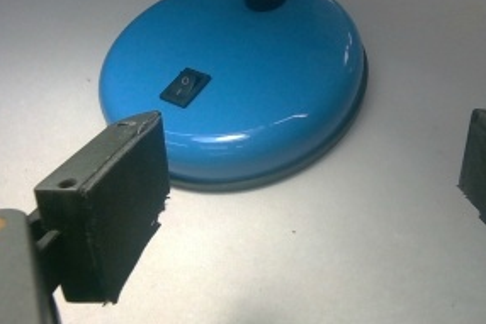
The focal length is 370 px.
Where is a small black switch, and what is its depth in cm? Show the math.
Pixel: (189, 82)
Endpoints: (170, 102), (199, 73)
Size in pixels = √((199 − 170)² + (102 − 73)²) = 41 px
Actual size ≈ 1.9 cm
Distance from the camera = focal length × actual size ÷ size in pixels = 370 × 1.9 ÷ 41 = 17.1 cm
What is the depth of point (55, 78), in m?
0.221
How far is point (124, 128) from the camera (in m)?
0.087
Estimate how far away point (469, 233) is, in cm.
14.4
